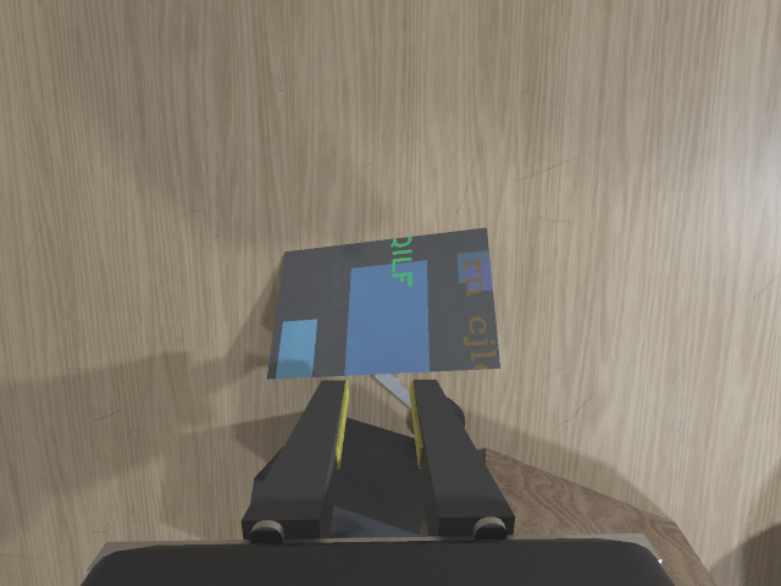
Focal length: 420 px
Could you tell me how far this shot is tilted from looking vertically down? 15 degrees
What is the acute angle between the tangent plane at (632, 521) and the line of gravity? 0 degrees
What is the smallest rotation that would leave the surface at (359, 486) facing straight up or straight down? 90 degrees
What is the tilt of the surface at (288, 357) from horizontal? 33 degrees
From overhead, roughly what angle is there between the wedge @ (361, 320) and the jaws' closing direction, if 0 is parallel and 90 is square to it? 7 degrees
